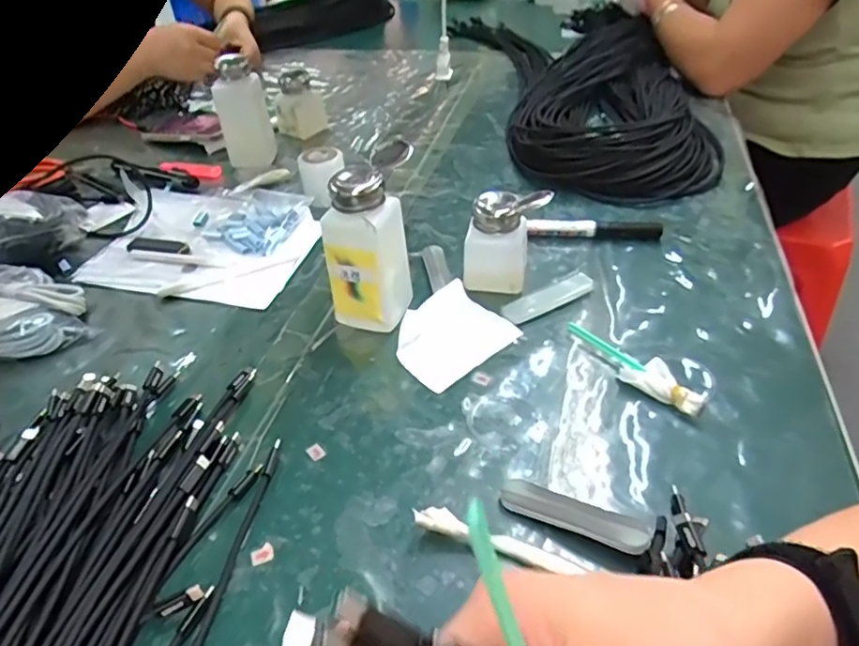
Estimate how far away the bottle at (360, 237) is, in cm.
45.7
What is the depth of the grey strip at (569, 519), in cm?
33.4
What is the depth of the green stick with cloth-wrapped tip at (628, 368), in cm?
42.4
